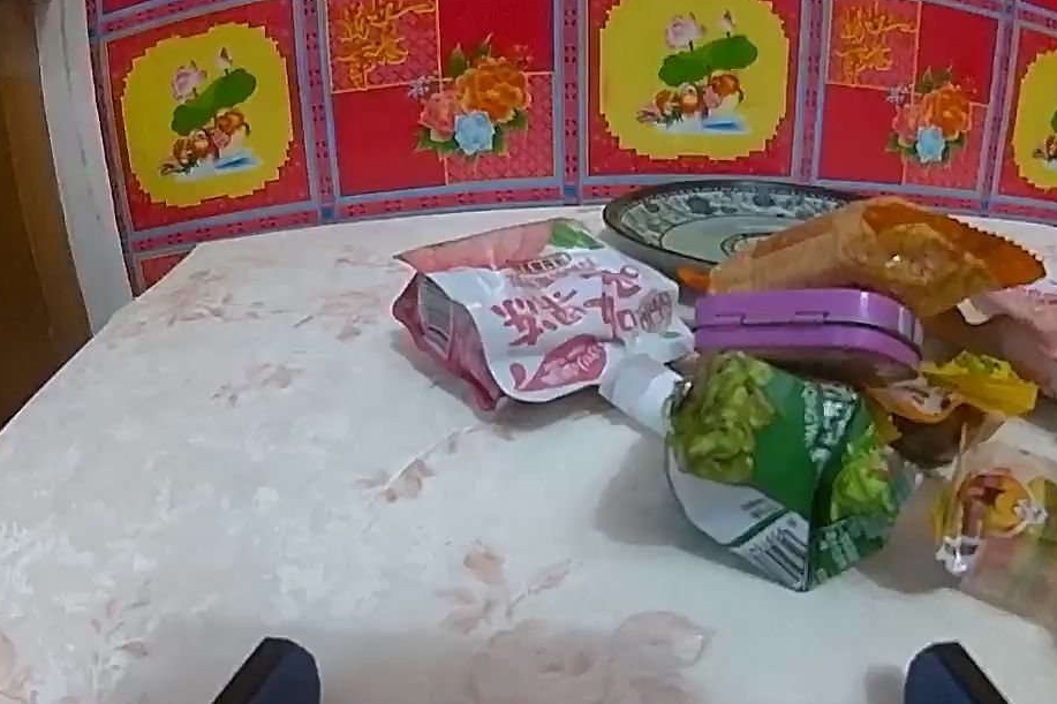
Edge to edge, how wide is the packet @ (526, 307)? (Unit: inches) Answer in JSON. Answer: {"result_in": 3}
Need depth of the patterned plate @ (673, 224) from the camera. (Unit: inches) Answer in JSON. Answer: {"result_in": 13}
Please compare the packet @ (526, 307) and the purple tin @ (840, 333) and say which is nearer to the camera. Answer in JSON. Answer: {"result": "purple tin"}
